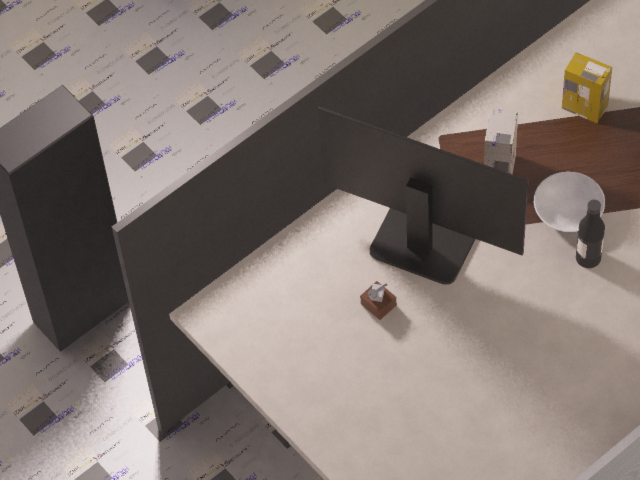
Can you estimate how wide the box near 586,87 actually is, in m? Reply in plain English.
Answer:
My estimate is 0.12 m.
